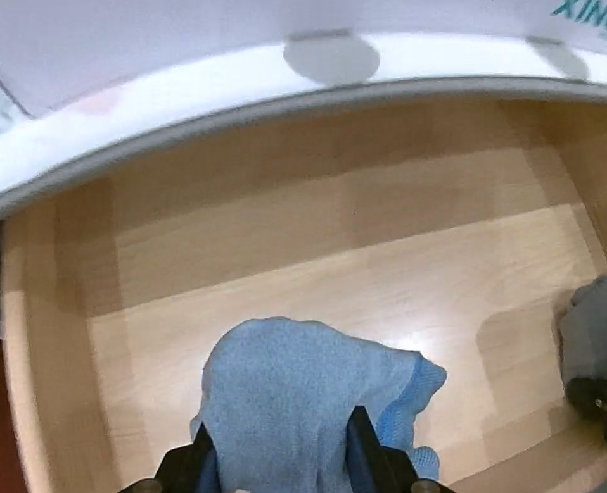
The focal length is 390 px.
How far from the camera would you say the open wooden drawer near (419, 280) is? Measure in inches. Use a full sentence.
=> In this image, the depth of the open wooden drawer near (419, 280) is roughly 9.2 in.
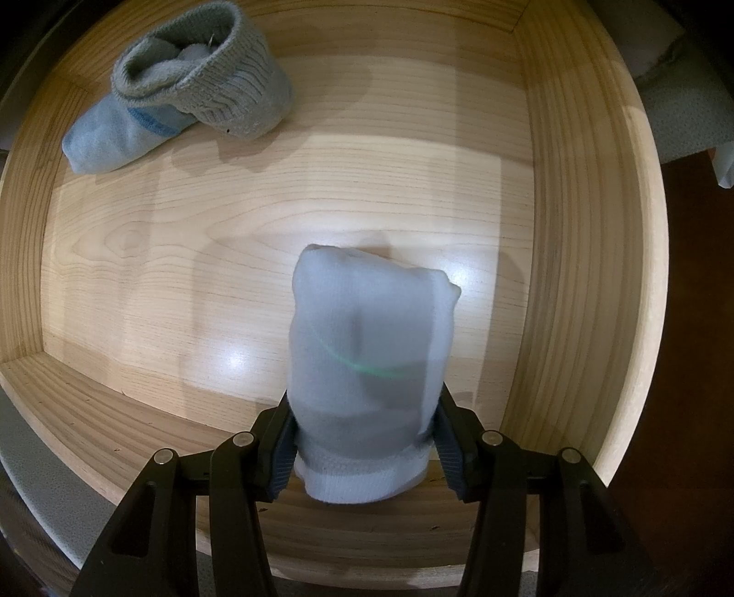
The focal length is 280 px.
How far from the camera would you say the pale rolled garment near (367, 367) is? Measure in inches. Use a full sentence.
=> In this image, the depth of the pale rolled garment near (367, 367) is roughly 3.2 in.
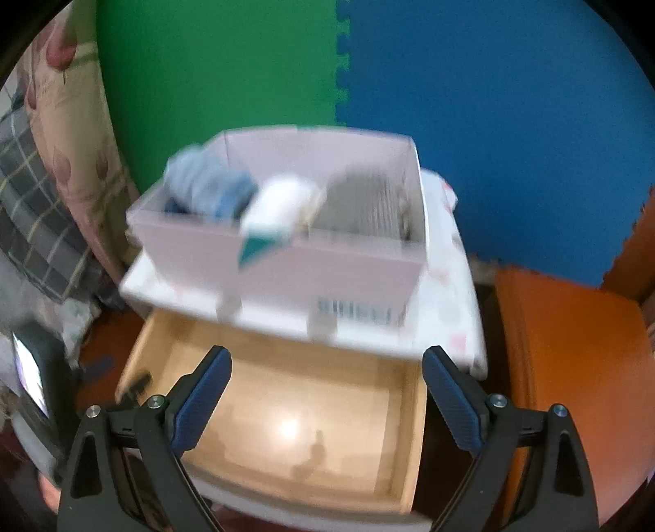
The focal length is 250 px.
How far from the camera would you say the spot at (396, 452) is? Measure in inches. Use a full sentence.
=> In this image, the depth of the spot at (396, 452) is roughly 10.7 in.
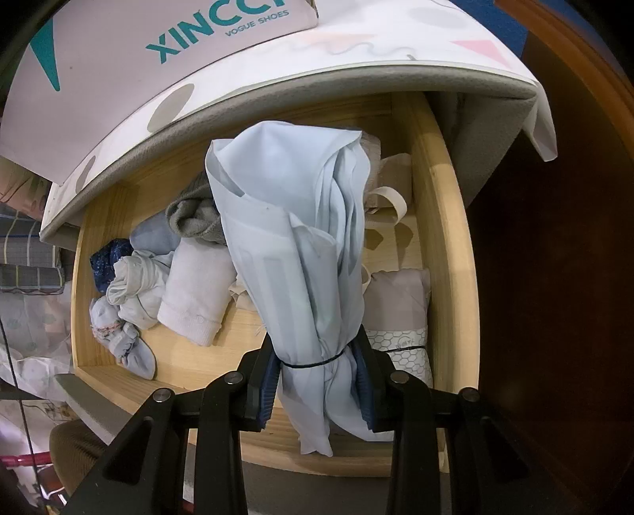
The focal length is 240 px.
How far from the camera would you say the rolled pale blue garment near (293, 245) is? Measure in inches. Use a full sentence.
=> In this image, the depth of the rolled pale blue garment near (293, 245) is roughly 2.7 in.
